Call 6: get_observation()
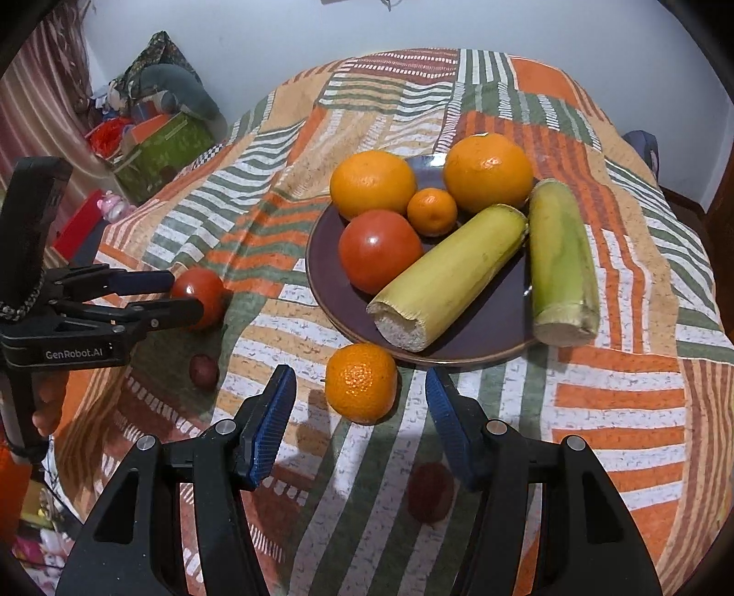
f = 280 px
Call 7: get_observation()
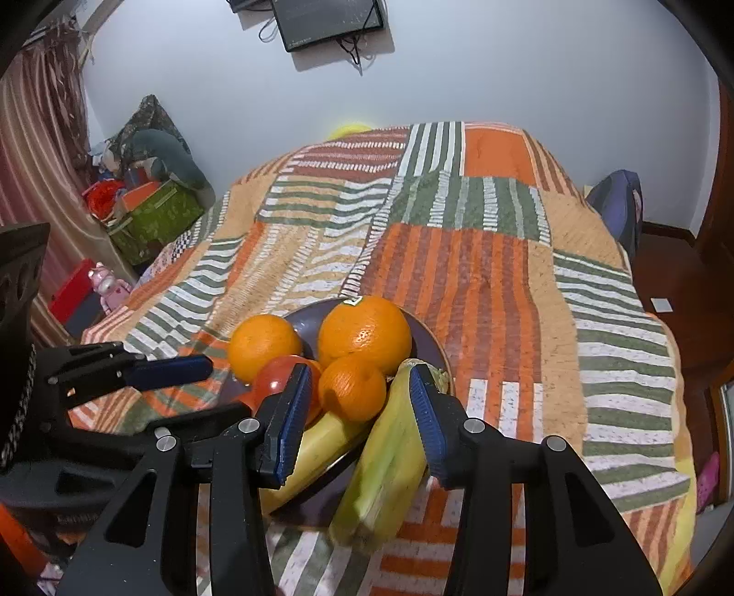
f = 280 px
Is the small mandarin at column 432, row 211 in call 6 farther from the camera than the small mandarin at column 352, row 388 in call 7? yes
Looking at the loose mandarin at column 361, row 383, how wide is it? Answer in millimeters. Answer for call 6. 33
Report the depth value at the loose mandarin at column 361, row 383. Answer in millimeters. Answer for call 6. 117
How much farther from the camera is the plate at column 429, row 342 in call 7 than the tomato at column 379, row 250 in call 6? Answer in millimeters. 52
